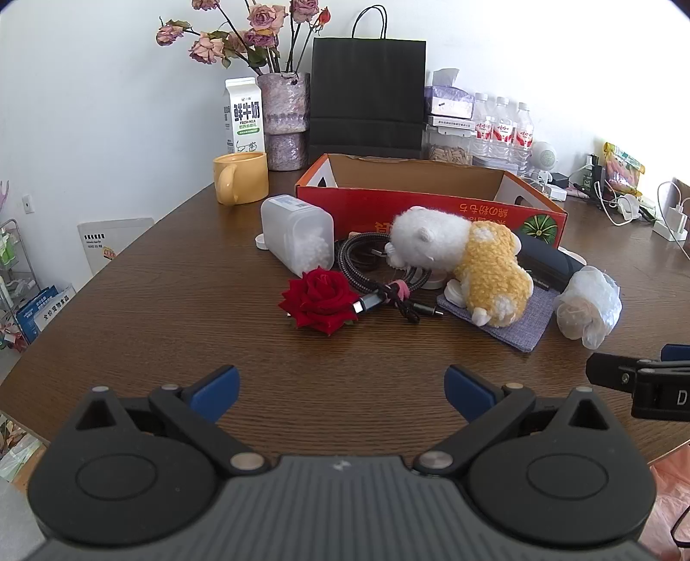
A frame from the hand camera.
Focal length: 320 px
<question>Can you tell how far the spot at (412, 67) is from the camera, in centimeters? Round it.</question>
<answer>57 centimeters.</answer>
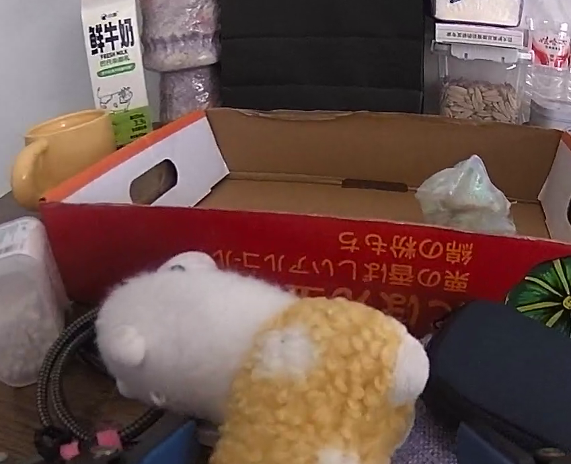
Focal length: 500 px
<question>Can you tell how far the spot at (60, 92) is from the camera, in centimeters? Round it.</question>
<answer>85 centimeters.</answer>
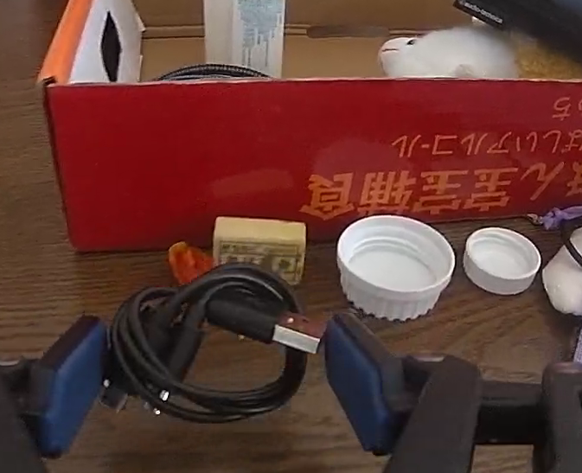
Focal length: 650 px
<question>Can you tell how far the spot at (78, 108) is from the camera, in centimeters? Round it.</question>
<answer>20 centimeters.</answer>
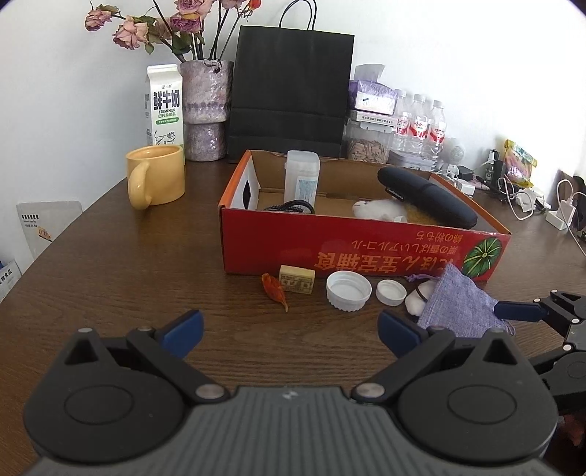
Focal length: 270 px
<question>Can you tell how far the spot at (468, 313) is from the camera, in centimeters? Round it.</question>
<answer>21 centimeters.</answer>
